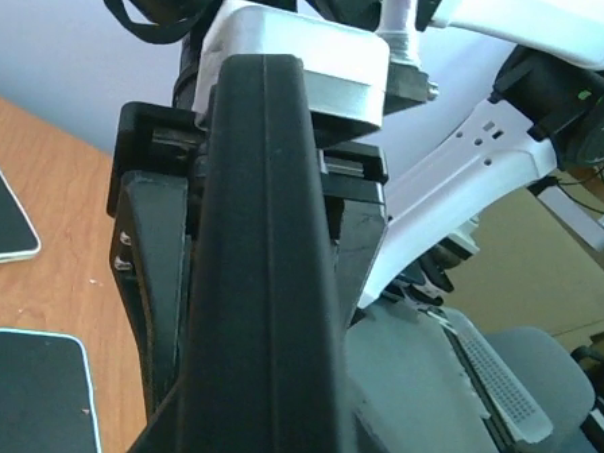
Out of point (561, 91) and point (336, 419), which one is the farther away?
point (561, 91)
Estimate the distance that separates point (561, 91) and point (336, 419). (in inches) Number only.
16.0
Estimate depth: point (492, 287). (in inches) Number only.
102.4
